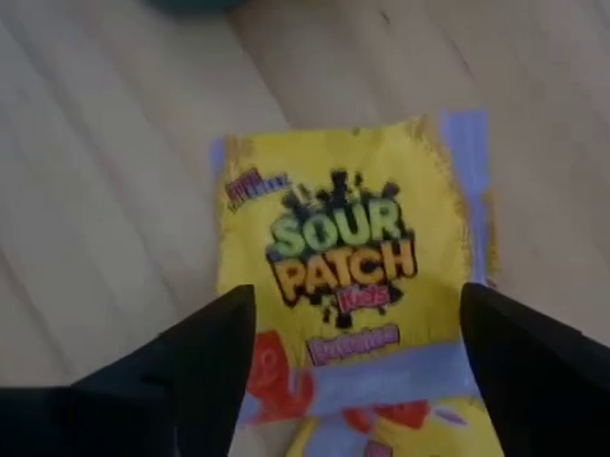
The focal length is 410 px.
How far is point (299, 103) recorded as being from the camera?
0.123 metres

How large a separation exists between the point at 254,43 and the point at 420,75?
5.0 cm

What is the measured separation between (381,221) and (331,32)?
60mm

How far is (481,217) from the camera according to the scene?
0.384 feet

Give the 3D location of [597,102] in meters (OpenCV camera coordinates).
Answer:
(0.086, -0.037, 0.120)

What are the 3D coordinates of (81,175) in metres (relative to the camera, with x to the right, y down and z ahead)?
(-0.067, -0.016, 0.124)

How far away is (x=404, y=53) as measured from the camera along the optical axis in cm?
12.2

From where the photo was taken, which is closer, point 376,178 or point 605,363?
point 605,363

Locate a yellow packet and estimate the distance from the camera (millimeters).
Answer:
(352, 274), 107 millimeters

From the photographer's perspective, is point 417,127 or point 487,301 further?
point 417,127

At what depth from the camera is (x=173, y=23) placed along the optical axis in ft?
0.409

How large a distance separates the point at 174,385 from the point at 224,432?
2.7 centimetres

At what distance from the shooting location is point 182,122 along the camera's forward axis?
0.124 m

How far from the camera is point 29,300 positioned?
0.123m

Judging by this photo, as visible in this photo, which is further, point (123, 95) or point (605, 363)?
point (123, 95)

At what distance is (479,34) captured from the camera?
122mm

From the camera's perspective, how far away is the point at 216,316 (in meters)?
0.085

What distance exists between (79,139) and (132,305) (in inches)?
2.06
